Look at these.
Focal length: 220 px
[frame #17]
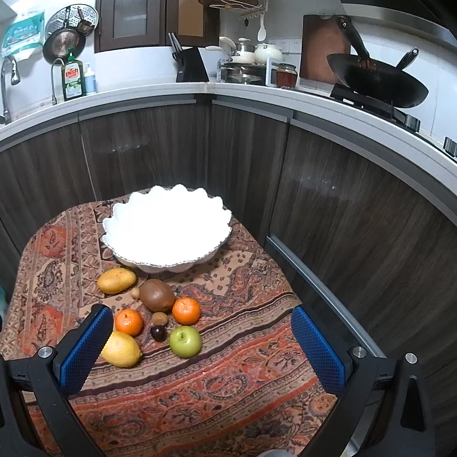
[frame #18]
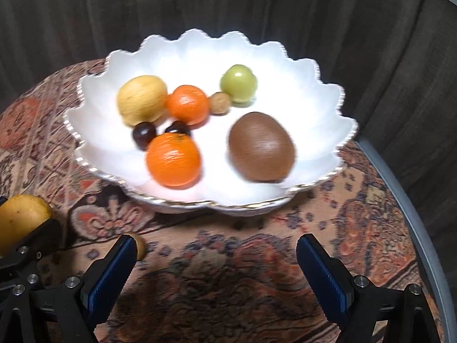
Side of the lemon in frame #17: left.
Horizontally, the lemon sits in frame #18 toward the left.
